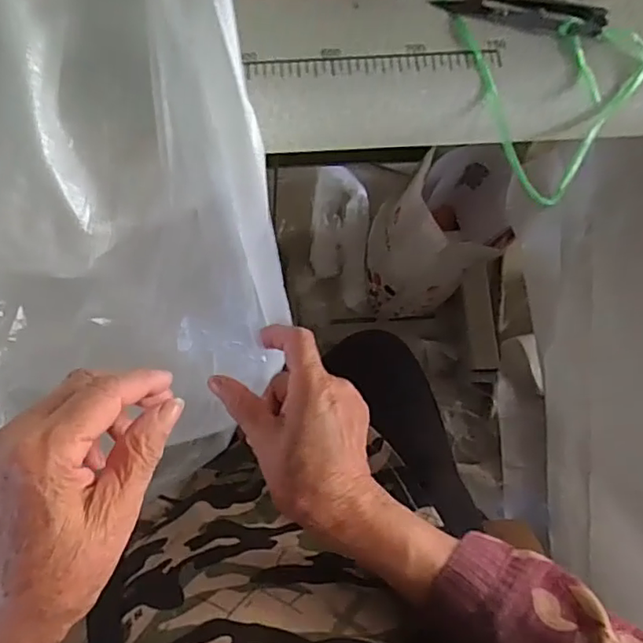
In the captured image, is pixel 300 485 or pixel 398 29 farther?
pixel 398 29

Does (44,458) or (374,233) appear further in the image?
(374,233)

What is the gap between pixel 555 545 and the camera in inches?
21.83

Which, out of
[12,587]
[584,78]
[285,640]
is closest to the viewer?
[12,587]

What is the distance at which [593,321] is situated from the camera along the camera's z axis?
64.1cm

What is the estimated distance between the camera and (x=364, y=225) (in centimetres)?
107.2

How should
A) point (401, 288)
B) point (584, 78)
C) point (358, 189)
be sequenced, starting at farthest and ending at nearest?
point (358, 189) > point (401, 288) > point (584, 78)

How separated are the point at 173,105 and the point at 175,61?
0.075 feet

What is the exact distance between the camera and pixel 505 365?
1050 millimetres

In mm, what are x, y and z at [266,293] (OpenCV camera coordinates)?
(-36, -17, 372)

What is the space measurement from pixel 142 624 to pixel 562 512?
1.388 ft

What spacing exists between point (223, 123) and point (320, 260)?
745 millimetres

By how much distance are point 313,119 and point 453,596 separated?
293 mm

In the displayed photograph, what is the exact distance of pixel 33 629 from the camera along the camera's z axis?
218mm

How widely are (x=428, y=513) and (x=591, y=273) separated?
0.365 meters

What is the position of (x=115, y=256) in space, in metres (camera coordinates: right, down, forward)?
(-0.136, -0.042, 0.377)

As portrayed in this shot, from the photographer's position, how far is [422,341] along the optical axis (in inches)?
41.55

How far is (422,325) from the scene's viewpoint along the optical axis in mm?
1053

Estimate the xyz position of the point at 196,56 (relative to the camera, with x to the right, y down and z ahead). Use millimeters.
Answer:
(-67, -140, 316)

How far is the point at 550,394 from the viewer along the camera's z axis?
64.1 centimetres

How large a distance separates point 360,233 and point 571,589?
794mm

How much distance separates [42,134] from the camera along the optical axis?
0.332 metres

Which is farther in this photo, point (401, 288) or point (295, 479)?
point (401, 288)
